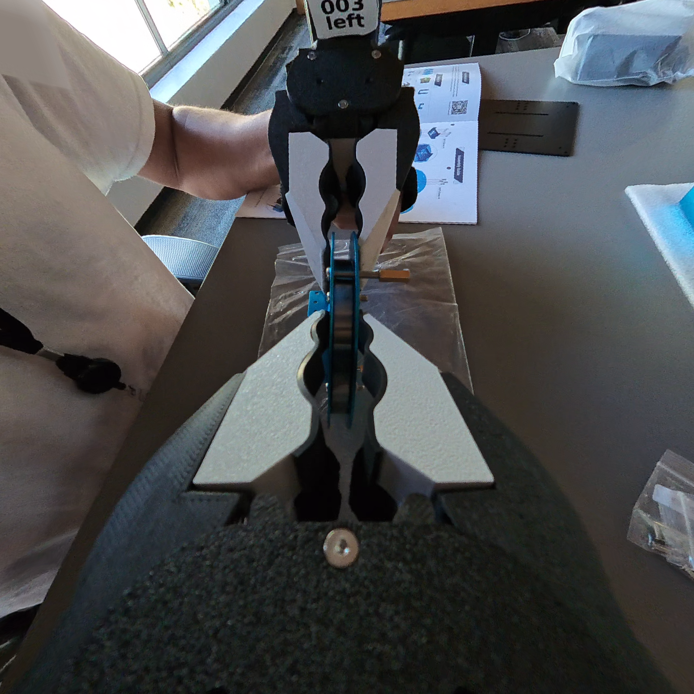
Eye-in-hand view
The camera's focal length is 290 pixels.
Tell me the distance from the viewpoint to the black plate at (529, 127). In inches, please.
Approx. 14.9 in
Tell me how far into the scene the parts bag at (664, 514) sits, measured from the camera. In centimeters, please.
Approx. 16.4 cm
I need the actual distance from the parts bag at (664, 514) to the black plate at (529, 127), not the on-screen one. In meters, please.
Approx. 0.441 m
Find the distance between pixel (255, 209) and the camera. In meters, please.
Approx. 0.367 m
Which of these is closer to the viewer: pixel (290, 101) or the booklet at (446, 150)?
Pixel (290, 101)
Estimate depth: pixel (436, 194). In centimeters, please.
Approx. 33.6 cm
